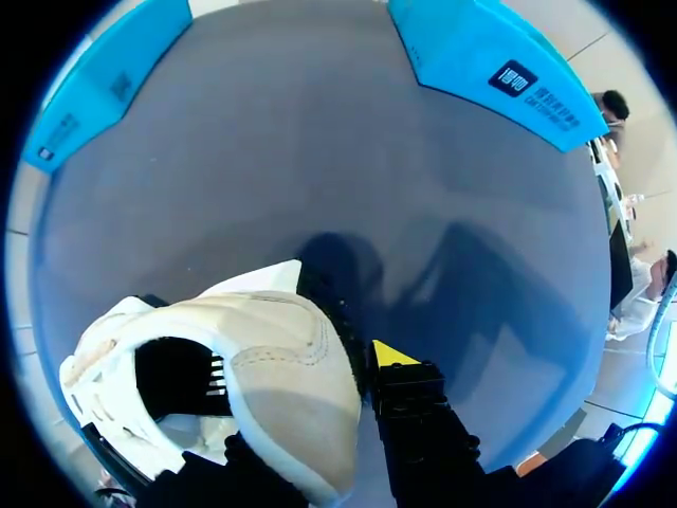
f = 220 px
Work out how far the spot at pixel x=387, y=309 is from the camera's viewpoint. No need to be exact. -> 174 mm.
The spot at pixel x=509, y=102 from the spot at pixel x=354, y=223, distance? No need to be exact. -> 282 mm.
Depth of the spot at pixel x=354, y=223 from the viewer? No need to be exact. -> 173 mm.
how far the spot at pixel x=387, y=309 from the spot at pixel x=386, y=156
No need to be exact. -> 132 mm.
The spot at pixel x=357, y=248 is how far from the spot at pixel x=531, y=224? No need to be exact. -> 230 mm.
